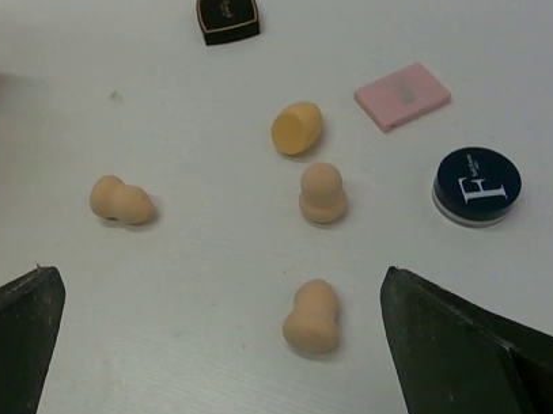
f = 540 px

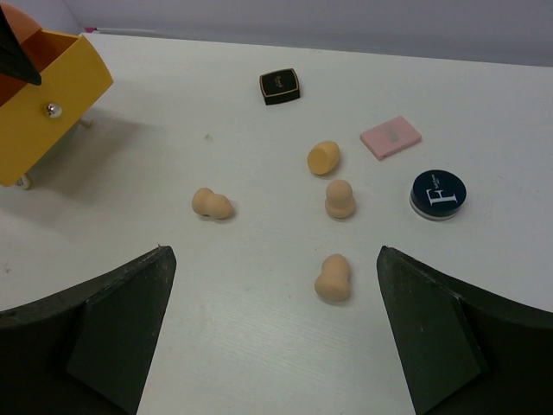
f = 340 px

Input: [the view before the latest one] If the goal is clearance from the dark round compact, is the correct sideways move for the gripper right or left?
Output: Left.
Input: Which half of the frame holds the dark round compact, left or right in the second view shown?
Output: Right.
